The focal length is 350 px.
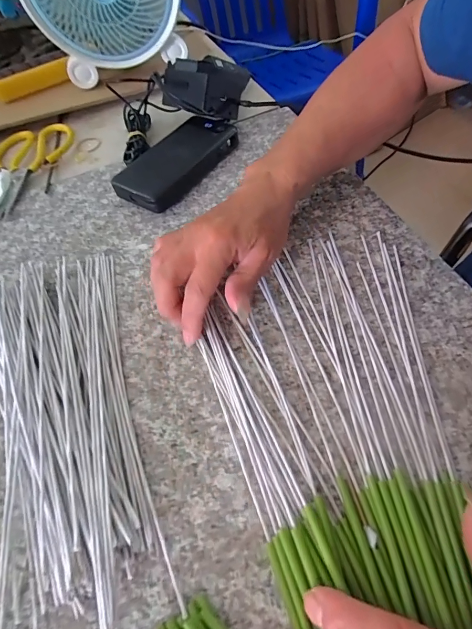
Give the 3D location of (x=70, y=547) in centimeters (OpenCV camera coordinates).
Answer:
(-9.1, 12.7, 22.5)

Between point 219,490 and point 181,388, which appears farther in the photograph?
point 181,388

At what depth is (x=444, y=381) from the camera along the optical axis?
259 millimetres

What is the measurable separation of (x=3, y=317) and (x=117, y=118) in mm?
353

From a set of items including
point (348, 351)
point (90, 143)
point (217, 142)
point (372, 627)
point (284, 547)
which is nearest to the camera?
point (372, 627)

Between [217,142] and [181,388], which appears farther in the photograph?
[217,142]

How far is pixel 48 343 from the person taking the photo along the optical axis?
304mm

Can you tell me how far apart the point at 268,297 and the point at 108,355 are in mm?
142

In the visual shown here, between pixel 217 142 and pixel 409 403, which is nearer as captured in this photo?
pixel 409 403

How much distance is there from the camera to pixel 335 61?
1.057m

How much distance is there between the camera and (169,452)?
0.265m

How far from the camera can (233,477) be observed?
0.251 m

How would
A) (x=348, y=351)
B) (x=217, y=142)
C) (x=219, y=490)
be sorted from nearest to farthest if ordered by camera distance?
(x=219, y=490)
(x=348, y=351)
(x=217, y=142)

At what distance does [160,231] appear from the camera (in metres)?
0.374

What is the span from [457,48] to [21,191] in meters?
0.483

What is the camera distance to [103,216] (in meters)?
0.398

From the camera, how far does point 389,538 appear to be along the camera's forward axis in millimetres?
216

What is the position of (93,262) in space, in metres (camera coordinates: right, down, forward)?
(-0.141, -0.056, 0.362)

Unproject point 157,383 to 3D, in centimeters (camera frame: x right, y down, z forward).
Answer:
(-5.9, 5.1, 29.1)

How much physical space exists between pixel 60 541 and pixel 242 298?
180mm

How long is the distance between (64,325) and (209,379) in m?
0.136

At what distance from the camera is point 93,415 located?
11.00 inches

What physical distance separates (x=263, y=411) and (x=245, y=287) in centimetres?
9.2
